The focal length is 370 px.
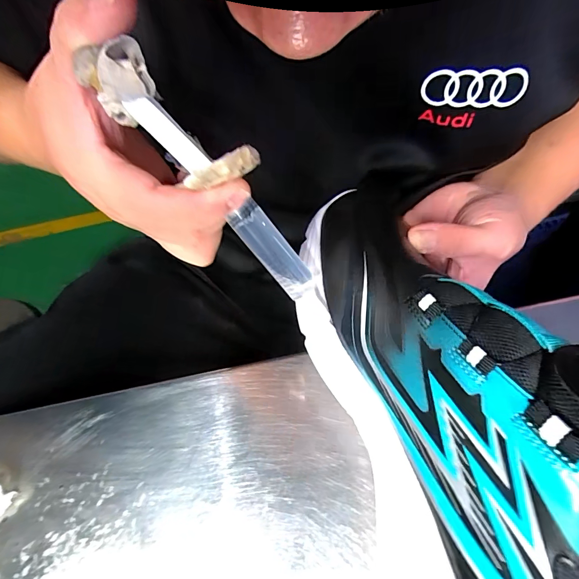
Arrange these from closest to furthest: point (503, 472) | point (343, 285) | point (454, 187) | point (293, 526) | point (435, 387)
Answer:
1. point (503, 472)
2. point (435, 387)
3. point (343, 285)
4. point (293, 526)
5. point (454, 187)

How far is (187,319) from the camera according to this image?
42.4 centimetres

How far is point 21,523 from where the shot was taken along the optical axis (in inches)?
9.65

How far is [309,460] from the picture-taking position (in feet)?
0.835

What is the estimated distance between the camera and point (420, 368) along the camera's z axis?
0.550 ft

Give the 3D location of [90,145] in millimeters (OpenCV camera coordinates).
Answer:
(-87, -63, 164)

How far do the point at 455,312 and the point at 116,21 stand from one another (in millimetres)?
178

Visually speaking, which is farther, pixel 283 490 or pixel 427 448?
pixel 283 490

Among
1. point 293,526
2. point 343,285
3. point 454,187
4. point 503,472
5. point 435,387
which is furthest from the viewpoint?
point 454,187

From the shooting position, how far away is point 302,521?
0.237 metres

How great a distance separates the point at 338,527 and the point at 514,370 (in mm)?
155

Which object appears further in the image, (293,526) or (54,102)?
(293,526)

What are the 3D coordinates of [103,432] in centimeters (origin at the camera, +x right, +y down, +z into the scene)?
(-13.5, 10.4, 27.2)

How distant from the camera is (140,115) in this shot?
16.0 centimetres

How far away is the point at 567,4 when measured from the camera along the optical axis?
190mm

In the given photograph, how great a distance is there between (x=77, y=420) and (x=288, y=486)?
0.163m

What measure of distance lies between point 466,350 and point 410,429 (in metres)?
0.046

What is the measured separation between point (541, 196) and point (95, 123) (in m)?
0.289

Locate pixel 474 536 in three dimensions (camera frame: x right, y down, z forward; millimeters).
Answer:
(73, 97, 147)

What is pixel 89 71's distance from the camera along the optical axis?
0.148 meters

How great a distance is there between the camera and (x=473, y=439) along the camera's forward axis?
0.147 metres

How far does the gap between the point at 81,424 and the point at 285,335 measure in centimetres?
25.6
